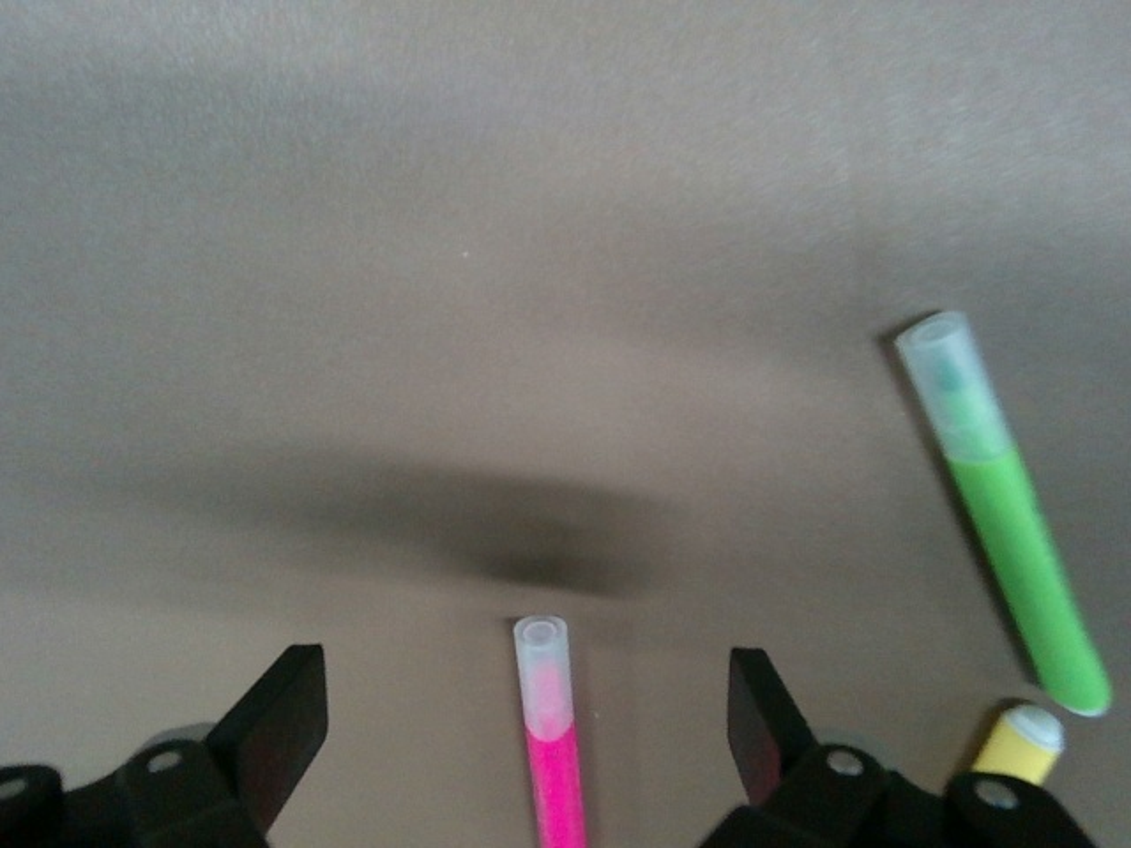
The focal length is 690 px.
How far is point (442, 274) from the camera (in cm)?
16.4
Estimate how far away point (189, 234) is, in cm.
16.2
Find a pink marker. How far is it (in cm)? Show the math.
Location: (539, 635)
Endpoints: (527, 734), (573, 730)
Apparent size = sqrt((573 - 527)**2 + (734 - 730)**2) = 46 px
Actual size ~ 1.4 cm
Distance = focal length * actual size / apparent size = 690 * 1.4 / 46 = 21.0 cm
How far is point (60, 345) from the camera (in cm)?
17.5
